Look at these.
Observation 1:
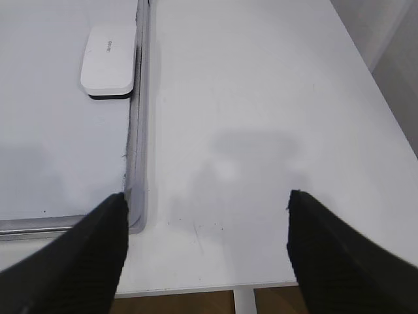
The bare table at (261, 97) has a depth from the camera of 43 centimetres.
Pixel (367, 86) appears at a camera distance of 45 centimetres.
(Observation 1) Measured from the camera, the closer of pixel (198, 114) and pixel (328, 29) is pixel (198, 114).
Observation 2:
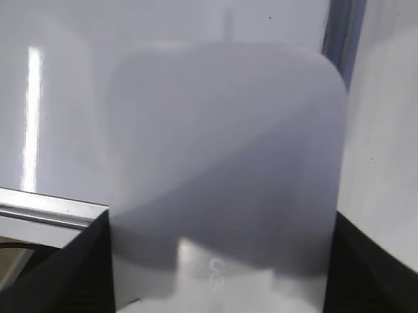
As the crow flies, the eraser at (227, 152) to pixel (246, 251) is 3 centimetres.
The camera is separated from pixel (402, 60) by 21 centimetres.
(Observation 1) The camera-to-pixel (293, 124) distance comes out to 40 centimetres.
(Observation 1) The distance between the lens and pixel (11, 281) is 7 centimetres.
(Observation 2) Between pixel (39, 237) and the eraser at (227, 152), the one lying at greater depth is pixel (39, 237).
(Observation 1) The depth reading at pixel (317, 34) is 51 centimetres.
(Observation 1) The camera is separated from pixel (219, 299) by 29 centimetres.
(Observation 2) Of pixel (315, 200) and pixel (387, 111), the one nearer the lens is pixel (315, 200).
